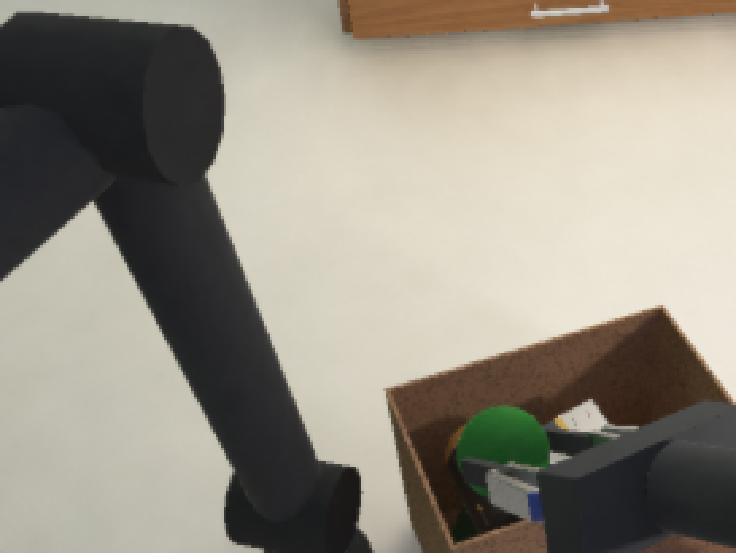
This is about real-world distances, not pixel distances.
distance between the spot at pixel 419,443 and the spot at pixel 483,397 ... 0.3 feet
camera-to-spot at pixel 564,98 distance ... 5.7 feet
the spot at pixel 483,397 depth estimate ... 3.4 feet
